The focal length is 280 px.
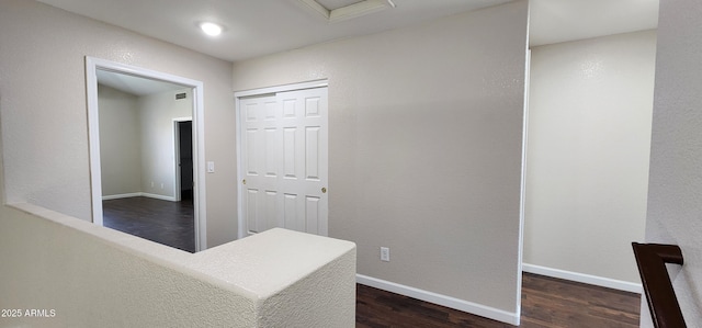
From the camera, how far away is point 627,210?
8.01 feet

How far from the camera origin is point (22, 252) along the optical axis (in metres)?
1.66

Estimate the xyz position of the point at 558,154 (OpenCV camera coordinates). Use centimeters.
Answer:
(203, -10, 271)

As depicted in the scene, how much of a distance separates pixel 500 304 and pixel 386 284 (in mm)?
900

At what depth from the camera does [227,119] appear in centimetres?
330

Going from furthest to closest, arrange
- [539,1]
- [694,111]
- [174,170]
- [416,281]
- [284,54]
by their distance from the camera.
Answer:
[174,170]
[284,54]
[416,281]
[539,1]
[694,111]

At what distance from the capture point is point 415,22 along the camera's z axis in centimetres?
224

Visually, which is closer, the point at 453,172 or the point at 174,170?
the point at 453,172

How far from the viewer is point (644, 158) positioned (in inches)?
93.7

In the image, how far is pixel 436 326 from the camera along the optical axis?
1.97 m

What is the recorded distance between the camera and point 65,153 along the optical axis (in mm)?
2092

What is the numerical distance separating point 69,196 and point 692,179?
3.34m

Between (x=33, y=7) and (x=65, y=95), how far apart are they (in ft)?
1.97

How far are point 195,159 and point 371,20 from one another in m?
2.30

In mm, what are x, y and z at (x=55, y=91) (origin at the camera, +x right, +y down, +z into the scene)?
(-2171, -532, 2039)

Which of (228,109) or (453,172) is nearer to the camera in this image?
(453,172)

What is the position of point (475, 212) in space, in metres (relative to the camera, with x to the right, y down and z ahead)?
(0.94, 0.36, 2.09)

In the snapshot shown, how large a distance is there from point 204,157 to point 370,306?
7.53 ft

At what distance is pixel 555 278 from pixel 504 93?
202 cm

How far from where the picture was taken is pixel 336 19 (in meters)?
2.20

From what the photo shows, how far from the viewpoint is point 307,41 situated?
2.66 metres

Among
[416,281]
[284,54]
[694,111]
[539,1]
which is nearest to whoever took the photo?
[694,111]

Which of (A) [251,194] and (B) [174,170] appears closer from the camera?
(A) [251,194]
